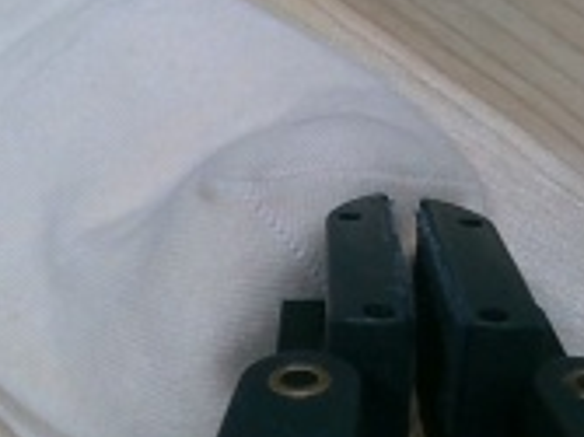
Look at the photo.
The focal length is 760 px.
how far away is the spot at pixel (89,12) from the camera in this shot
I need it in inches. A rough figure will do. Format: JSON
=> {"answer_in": 5}
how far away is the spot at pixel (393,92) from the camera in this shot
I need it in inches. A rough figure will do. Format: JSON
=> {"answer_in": 5}
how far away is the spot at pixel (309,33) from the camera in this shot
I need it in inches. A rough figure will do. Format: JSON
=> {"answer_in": 5}
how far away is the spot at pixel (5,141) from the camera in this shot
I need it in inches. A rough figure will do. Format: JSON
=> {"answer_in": 5}
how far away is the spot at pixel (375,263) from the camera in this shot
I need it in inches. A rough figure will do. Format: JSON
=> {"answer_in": 3}
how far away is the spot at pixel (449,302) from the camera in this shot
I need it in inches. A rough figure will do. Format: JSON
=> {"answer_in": 3}
